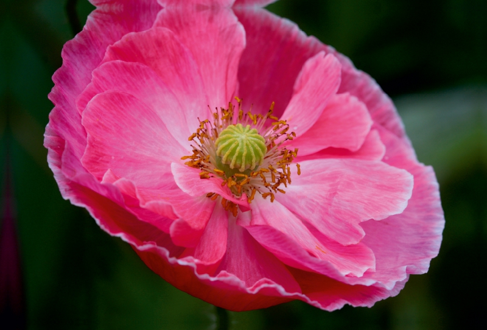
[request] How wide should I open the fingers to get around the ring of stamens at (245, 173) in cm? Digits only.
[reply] 2.2
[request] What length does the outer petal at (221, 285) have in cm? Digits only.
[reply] 5.6
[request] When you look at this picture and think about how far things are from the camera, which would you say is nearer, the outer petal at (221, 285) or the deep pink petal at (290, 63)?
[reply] outer petal
